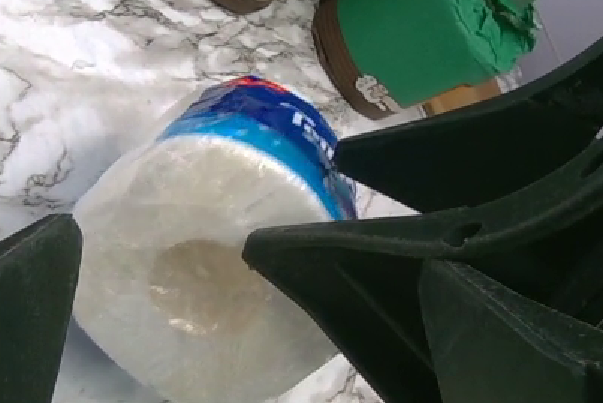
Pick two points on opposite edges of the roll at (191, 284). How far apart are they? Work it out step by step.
True span ≈ 10.7 cm
Endpoints: (106, 353), (335, 171)
Apparent span = √((335 − 106)² + (353 − 171)²) = 293 px
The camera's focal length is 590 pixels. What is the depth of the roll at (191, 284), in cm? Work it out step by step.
Distance = focal length × true span ÷ apparent span = 590 × 10.7 ÷ 293 = 21.5 cm
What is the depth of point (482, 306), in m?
0.106
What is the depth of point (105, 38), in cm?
32.0
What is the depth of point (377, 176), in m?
0.231
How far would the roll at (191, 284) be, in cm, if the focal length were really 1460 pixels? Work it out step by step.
Distance = focal length × true span ÷ apparent span = 1460 × 10.7 ÷ 293 = 53.3 cm
